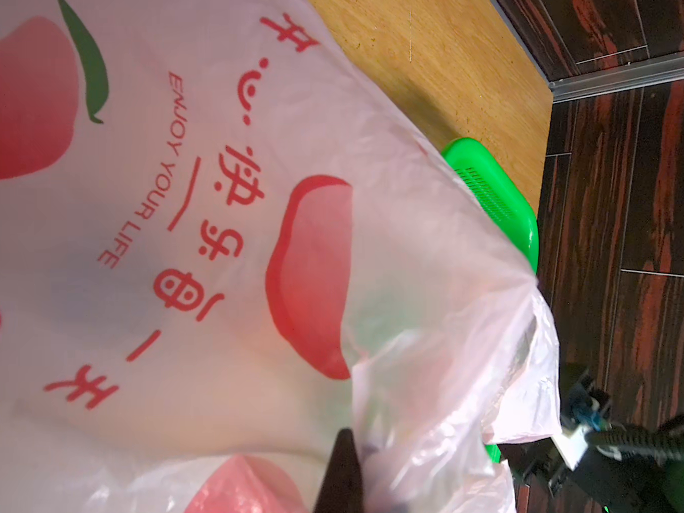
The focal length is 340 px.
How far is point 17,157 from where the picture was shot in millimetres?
163

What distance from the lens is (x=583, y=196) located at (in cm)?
68.3

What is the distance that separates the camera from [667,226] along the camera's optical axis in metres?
0.580

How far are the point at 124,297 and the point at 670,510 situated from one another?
1.254ft

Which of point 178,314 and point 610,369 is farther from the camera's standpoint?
point 610,369

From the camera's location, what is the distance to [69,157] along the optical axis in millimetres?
171

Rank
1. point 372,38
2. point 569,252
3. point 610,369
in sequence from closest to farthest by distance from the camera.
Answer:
1. point 372,38
2. point 610,369
3. point 569,252

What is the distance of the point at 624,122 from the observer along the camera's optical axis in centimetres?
64.8

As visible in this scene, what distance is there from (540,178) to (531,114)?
0.410 ft

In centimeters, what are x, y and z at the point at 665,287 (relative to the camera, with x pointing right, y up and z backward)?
(56.9, -5.1, -57.1)

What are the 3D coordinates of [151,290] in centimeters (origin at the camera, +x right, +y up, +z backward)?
(-10.1, -1.7, -18.6)

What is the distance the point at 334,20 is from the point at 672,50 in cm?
65.8

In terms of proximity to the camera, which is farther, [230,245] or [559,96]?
[559,96]

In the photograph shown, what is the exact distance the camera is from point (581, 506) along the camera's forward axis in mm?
634

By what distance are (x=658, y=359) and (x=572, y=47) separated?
0.545 metres

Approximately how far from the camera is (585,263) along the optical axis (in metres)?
0.666

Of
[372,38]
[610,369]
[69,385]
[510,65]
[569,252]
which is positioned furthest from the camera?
[569,252]

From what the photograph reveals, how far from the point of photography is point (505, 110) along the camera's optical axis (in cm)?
56.0

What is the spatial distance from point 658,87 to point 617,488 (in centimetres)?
69.9

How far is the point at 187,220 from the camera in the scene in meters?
0.187

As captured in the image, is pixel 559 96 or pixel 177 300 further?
pixel 559 96

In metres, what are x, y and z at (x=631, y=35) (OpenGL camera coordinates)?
(0.494, 0.354, -0.555)

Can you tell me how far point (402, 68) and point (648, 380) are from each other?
2.123 feet
